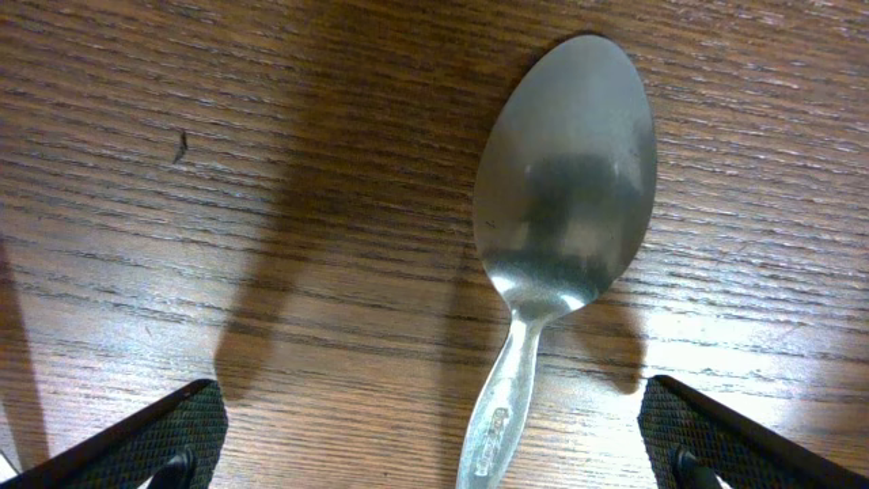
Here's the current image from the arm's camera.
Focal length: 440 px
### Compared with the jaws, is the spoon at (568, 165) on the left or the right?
right

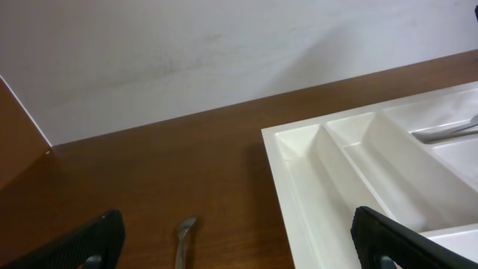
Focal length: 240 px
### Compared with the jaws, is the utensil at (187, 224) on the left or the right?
left

